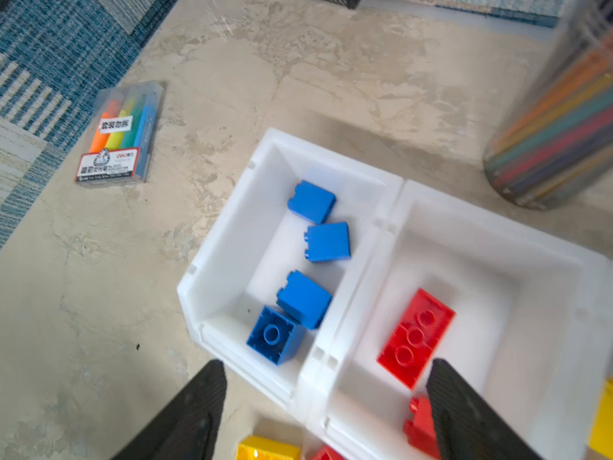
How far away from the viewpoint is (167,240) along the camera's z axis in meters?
0.332

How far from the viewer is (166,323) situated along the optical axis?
303 millimetres

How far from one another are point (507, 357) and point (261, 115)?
0.335m

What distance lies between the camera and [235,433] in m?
0.256

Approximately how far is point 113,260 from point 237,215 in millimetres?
211

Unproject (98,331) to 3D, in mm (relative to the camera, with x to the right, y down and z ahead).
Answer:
(-226, 104, 323)

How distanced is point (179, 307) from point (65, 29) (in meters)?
0.431

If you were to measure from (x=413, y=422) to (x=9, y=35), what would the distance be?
2.057 feet

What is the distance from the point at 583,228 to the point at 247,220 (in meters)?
0.286

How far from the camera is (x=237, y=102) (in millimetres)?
361

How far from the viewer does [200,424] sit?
82mm

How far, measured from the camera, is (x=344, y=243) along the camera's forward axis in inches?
9.85

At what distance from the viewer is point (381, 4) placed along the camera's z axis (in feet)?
1.115

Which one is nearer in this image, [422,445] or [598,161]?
[598,161]

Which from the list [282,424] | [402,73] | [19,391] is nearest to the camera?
[282,424]

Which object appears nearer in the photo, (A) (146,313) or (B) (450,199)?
(B) (450,199)

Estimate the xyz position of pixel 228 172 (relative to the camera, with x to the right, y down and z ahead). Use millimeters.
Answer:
(-91, -65, 335)

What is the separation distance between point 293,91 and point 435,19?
7.43 inches

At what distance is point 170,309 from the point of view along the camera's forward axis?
1.005 feet

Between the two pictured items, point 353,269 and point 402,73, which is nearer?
point 353,269

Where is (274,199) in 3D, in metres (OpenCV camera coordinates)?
(-0.030, -0.027, 0.266)

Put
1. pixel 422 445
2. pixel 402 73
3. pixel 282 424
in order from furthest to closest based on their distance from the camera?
pixel 402 73, pixel 282 424, pixel 422 445

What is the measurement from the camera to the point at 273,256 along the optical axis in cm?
28.8
